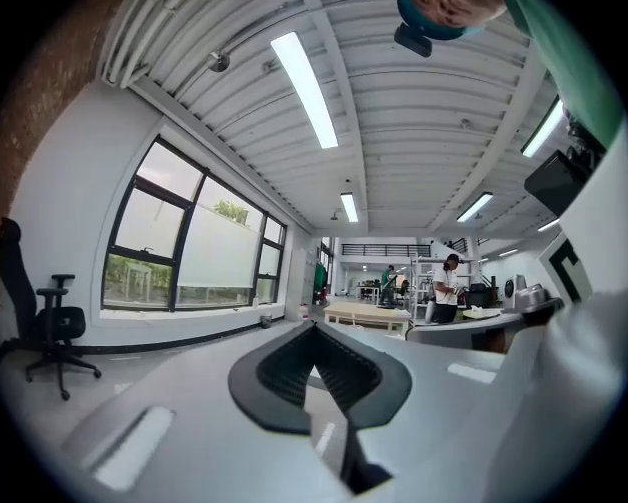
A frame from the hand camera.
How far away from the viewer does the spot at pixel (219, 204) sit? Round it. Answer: The depth is 2.3 m.
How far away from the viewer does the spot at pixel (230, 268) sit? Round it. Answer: The depth is 2.6 m.
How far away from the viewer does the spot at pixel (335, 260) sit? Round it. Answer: The depth is 5.8 m.
